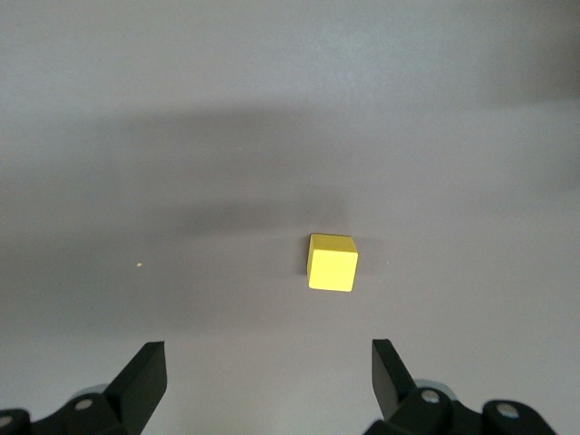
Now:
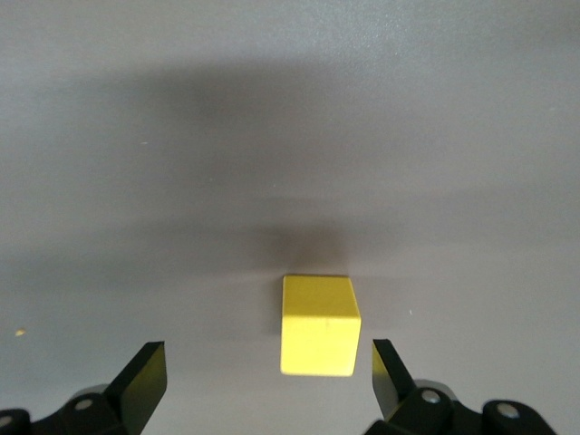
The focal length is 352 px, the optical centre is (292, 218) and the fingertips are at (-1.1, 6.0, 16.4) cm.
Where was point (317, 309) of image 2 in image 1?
[332, 248]
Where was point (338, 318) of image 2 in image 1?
[345, 252]
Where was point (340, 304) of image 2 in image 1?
[346, 247]
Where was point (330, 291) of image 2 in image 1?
[339, 242]
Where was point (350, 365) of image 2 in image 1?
[350, 284]
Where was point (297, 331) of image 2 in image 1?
[320, 259]
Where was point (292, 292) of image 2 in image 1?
[316, 240]
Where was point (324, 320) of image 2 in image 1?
[337, 252]
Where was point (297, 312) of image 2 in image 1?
[320, 247]
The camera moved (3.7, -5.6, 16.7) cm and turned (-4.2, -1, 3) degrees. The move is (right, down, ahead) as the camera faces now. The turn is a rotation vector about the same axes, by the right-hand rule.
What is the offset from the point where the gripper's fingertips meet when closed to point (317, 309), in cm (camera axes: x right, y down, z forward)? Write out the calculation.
In image 1: (332, 248)
Lens distortion: small
Corrected for the turn = (332, 248) rotated by (4.2, 1, -3) degrees = (339, 220)
Shift in y = 220 - 309 = -89 px
Pixels from centre = 220 - 218 = 2 px
Depth = (focal length * move down - pixels from centre * move ahead) / shift = (352 * (-5.6) - 2 * 16.7) / (-89) = (-1971.2 - 33.4) / (-89) = -2004.6 / (-89) = 22.5 cm
Right of the camera = (x - centre x) * depth / focal length = (317 - 292) * 22.5 / 352 = 1.6 cm
Down from the camera = (y - centre y) * depth / focal length = (309 - 218) * 22.5 / 352 = 5.8 cm
Offset = (right, down, depth) - fingertips = (1.6, 5.8, 22.5) - (-1.1, 6.0, 16.4) = (2.7, -0.2, 6.1) cm
Would closing now pinch that exact spot? no
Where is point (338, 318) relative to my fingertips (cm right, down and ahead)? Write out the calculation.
In image 1: (345, 252)
Lens distortion: small
Corrected for the turn = (345, 252) rotated by (4.2, 1, -3) degrees = (352, 223)
Shift in y = 223 - 318 = -95 px
Pixels from centre = 223 - 218 = 5 px
Depth = (focal length * move down - pixels from centre * move ahead) / shift = (352 * (-5.6) - 5 * 16.7) / (-95) = (-1971.2 - 83.5) / (-95) = -2054.7 / (-95) = 21.6 cm
Right of the camera = (x - centre x) * depth / focal length = (338 - 292) * 21.6 / 352 = 2.8 cm
Down from the camera = (y - centre y) * depth / focal length = (318 - 218) * 21.6 / 352 = 6.1 cm
Offset = (right, down, depth) - fingertips = (2.8, 6.1, 21.6) - (-1.1, 6.0, 16.4) = (3.9, 0.1, 5.2) cm
Would closing now pinch that exact spot? no
